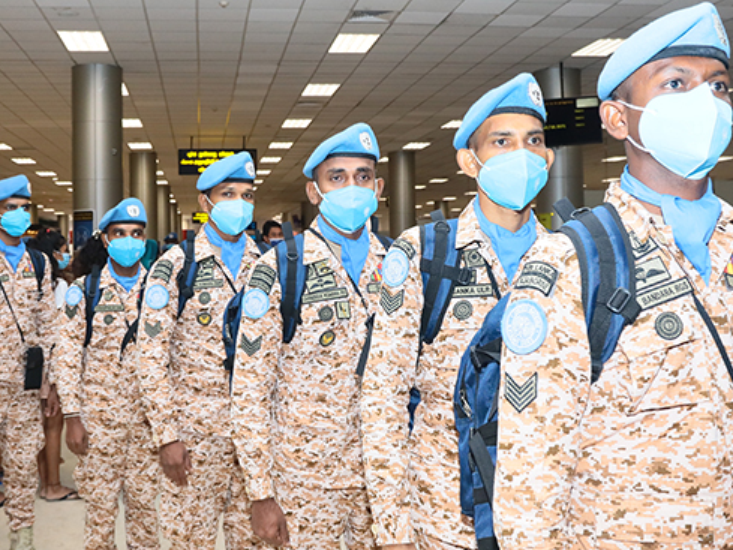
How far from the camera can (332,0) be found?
27.8 feet

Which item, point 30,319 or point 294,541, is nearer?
point 294,541

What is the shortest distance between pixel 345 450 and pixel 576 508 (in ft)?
4.25

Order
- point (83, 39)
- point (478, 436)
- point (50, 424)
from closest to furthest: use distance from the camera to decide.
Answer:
1. point (478, 436)
2. point (50, 424)
3. point (83, 39)

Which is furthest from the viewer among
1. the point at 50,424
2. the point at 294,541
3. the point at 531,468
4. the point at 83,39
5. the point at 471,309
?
the point at 83,39

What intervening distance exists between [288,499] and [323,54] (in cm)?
911

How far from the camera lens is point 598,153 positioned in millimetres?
21945

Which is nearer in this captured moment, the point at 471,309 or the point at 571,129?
the point at 471,309

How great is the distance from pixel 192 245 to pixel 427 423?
1.68m

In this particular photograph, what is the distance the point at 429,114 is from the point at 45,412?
12.3 m

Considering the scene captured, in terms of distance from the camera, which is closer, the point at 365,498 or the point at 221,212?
the point at 365,498

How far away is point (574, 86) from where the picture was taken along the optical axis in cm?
1202

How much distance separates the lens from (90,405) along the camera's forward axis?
13.5ft

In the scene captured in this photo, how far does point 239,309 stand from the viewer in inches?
117

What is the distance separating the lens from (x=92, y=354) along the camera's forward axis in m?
4.15

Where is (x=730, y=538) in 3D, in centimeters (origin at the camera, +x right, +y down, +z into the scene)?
(61, 44, 138)

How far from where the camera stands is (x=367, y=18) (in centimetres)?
920

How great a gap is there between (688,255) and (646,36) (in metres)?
0.42

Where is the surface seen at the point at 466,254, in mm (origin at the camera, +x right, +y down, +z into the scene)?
(262, -57, 2093)

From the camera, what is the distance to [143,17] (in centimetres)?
890

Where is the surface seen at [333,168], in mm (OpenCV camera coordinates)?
(-121, -380, 2771)

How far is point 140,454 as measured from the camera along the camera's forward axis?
12.3ft

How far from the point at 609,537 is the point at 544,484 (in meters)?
0.21
